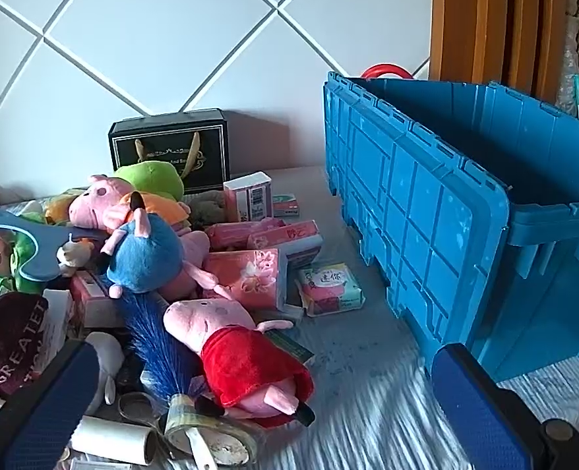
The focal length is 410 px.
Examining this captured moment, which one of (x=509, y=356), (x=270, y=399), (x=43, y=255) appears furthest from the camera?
(x=43, y=255)

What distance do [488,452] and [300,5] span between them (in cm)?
106.0

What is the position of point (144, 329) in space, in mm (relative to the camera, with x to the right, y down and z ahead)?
(-182, 121, 483)

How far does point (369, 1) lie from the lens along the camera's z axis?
95.7 centimetres

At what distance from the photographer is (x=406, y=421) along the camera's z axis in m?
0.448

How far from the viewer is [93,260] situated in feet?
1.884

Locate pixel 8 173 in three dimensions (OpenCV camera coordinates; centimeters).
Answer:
(-77.6, -16.9, 92.3)

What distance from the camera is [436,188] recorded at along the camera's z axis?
1.215ft

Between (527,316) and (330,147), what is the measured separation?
49.0 cm

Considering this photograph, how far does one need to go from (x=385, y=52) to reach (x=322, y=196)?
0.472m

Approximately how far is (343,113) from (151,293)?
1.354 ft

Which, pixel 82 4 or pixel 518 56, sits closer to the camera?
pixel 82 4

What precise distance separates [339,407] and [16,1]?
110.6 centimetres

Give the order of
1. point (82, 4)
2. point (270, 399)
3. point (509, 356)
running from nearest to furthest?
point (270, 399) → point (509, 356) → point (82, 4)

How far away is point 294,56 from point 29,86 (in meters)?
0.701

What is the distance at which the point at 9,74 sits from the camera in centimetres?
79.7

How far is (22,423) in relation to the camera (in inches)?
2.67

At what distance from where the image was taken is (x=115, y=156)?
0.874 meters

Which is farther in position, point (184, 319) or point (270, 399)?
point (184, 319)

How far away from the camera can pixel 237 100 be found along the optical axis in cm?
101.3

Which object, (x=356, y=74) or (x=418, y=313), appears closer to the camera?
(x=418, y=313)

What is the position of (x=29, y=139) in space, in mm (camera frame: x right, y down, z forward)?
(-688, -254, 897)

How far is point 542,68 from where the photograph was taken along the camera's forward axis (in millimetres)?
1035
